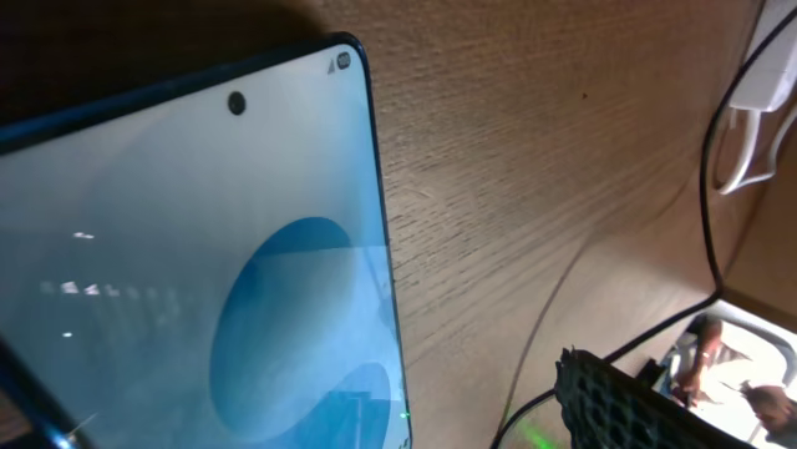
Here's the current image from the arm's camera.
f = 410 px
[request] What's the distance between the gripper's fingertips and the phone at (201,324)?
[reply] 44 mm, roughly.
